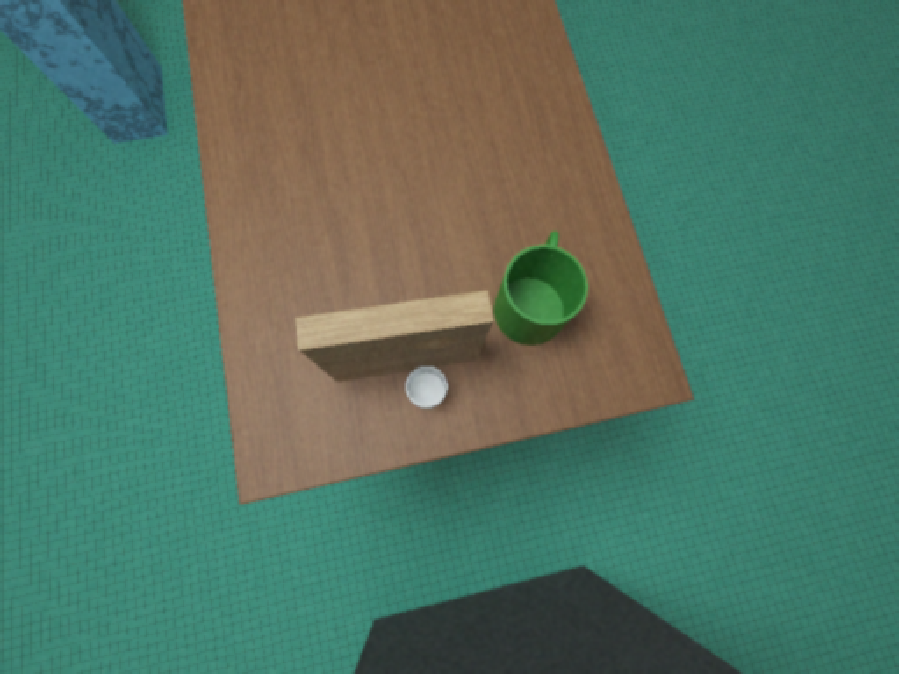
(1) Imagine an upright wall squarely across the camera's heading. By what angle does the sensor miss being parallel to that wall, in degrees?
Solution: 75 degrees
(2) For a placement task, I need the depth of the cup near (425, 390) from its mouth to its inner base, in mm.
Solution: 31 mm
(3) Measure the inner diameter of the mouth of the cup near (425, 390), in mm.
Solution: 43 mm
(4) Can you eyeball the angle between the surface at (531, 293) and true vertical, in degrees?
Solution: 90 degrees
